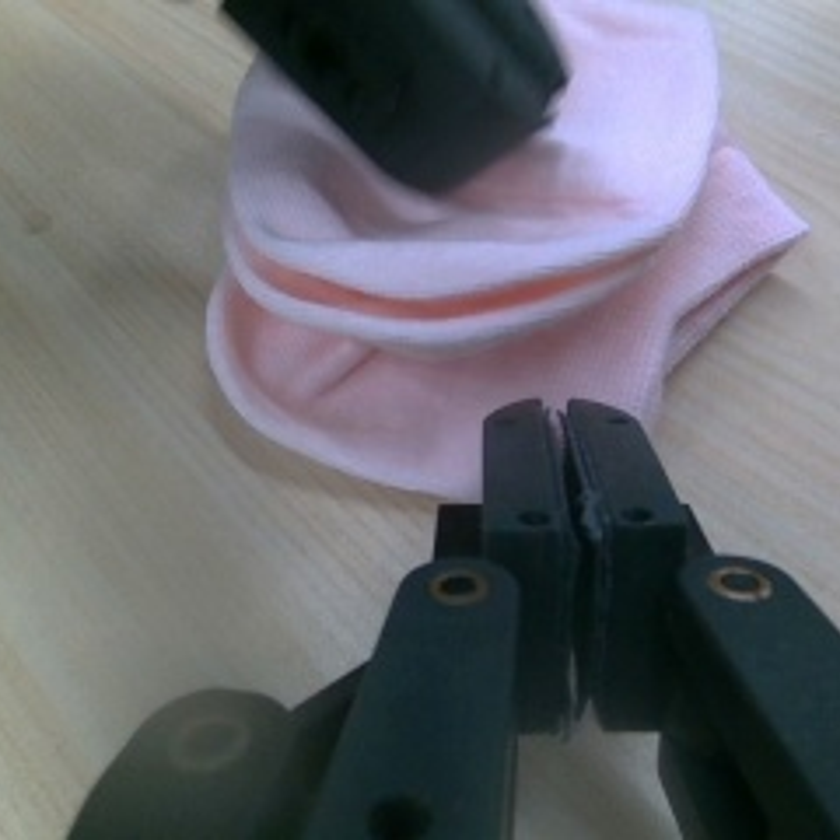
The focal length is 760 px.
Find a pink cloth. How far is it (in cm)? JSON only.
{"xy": [414, 309], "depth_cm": 9.9}
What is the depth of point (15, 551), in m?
0.114
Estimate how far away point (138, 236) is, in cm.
14.8
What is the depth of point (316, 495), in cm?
11.8
